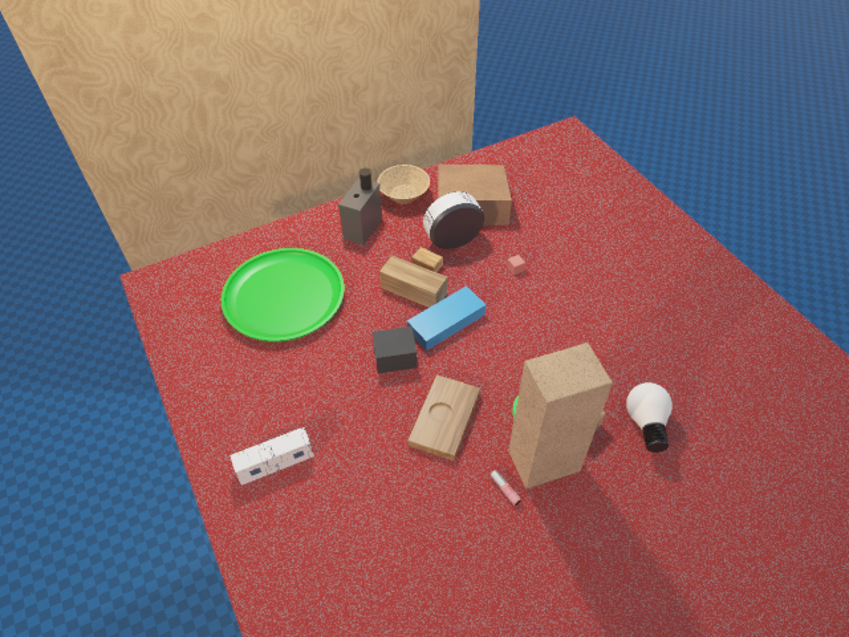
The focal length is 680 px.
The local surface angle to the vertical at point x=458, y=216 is 1 degree.
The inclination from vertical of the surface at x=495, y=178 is 71 degrees.
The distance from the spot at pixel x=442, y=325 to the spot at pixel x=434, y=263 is 11.5 centimeters.
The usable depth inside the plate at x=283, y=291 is 1.1 centimeters.
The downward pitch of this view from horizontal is 51 degrees.
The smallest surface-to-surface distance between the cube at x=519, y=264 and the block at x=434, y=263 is 9.3 centimeters.
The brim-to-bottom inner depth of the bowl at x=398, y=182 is 2.4 centimeters.
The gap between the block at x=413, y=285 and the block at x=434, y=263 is 2.1 centimeters.
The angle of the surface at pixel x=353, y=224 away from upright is 0 degrees.
